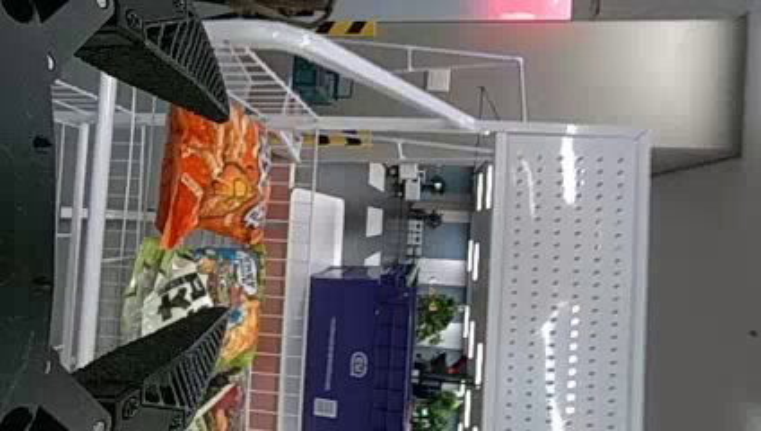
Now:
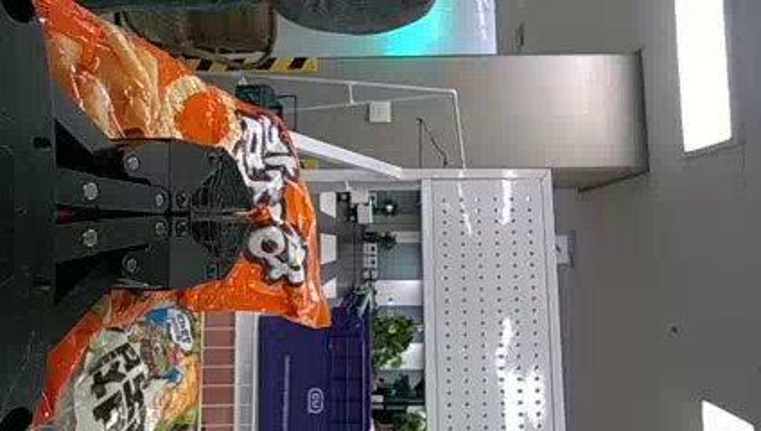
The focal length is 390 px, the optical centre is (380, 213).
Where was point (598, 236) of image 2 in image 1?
[669, 225]
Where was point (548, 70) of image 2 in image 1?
[632, 37]
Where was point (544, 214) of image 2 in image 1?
[638, 179]
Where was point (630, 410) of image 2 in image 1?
[690, 414]
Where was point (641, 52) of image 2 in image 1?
[746, 18]
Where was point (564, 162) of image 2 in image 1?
hidden
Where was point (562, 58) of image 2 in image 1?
[649, 24]
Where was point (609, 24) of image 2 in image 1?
out of view
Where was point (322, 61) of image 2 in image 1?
[381, 26]
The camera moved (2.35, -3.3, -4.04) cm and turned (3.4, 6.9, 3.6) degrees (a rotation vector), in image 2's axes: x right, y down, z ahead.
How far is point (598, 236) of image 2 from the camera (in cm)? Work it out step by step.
Same point in image 1: (669, 225)
Lens distortion: small
Corrected for the turn = (669, 225) rotated by (-3.4, -6.9, -3.6) degrees = (603, 231)
Disparity in x = 603 - 598 = 5 px, too small to triangulate
Depth ~ 271.2 cm
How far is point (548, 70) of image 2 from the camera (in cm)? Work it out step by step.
Same point in image 1: (632, 37)
Lens distortion: small
Corrected for the turn = (632, 37) rotated by (-3.4, -6.9, -3.6) degrees = (555, 62)
Disparity in y = 62 - 70 = -8 px, too small to triangulate
Depth ~ 228.7 cm
